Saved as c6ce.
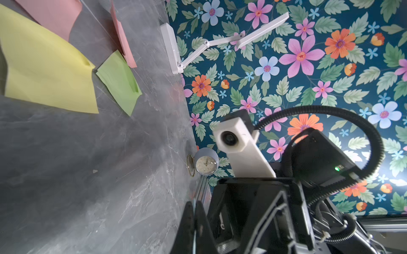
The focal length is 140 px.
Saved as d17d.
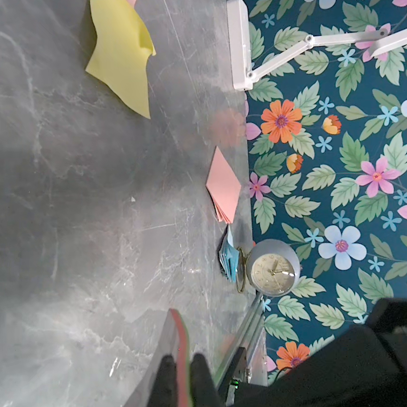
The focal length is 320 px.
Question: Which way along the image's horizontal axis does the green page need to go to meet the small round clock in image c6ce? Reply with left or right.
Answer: right

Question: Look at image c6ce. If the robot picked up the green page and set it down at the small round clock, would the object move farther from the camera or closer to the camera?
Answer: farther

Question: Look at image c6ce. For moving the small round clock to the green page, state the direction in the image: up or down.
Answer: up

